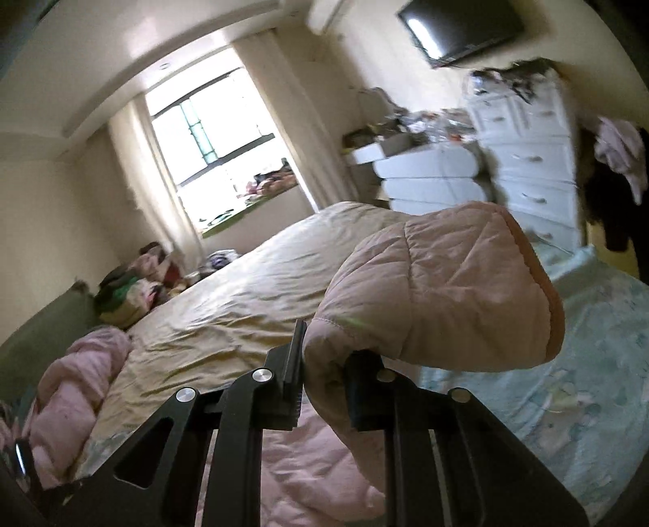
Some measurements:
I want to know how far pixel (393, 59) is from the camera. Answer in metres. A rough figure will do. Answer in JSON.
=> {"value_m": 1.4}
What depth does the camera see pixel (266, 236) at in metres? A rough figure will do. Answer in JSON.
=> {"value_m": 2.7}
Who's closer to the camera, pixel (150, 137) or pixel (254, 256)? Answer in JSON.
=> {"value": "pixel (254, 256)"}
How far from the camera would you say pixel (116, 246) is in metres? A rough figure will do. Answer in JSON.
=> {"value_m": 2.2}
